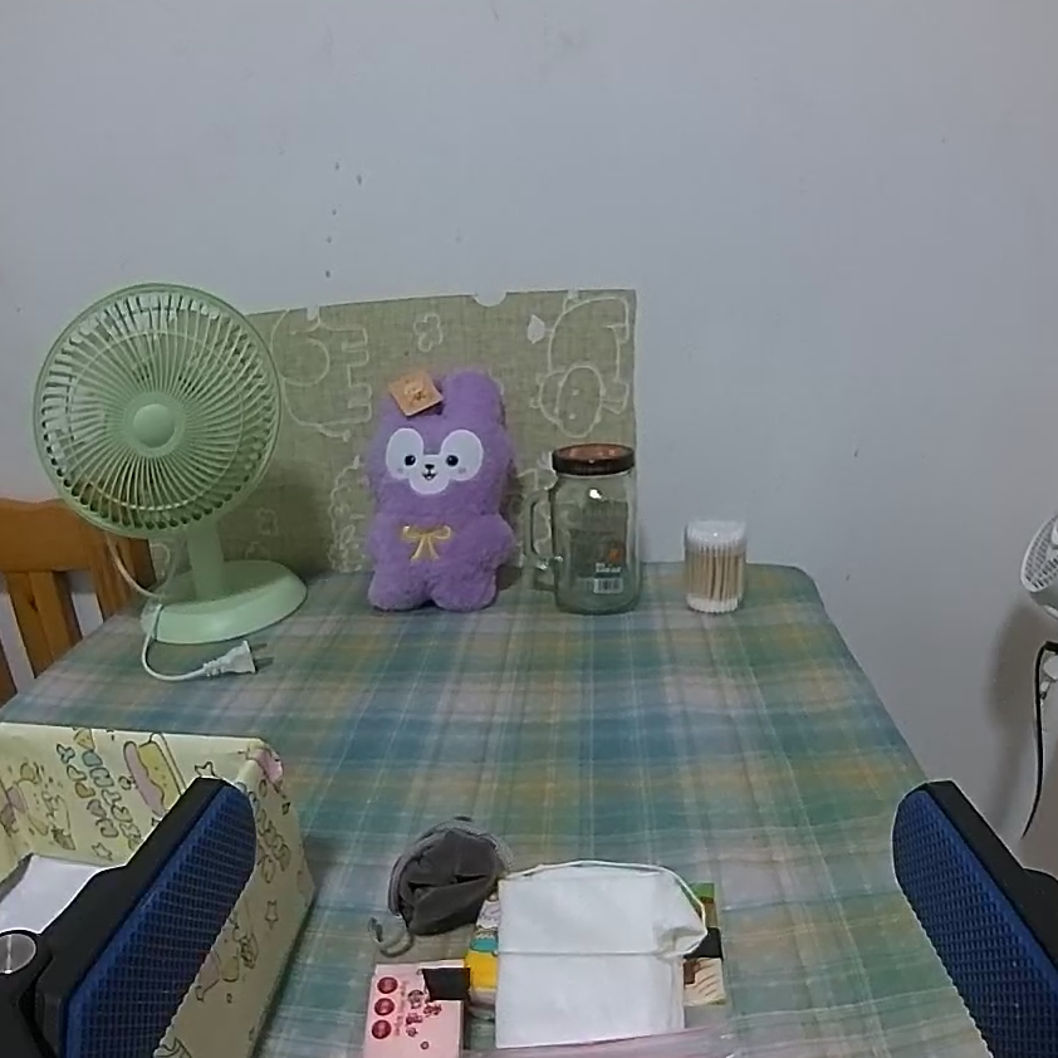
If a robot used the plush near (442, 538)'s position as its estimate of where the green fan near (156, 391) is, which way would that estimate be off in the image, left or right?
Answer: right
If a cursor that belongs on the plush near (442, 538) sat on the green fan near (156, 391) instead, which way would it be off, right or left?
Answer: left
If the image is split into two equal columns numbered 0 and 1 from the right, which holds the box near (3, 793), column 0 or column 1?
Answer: column 1
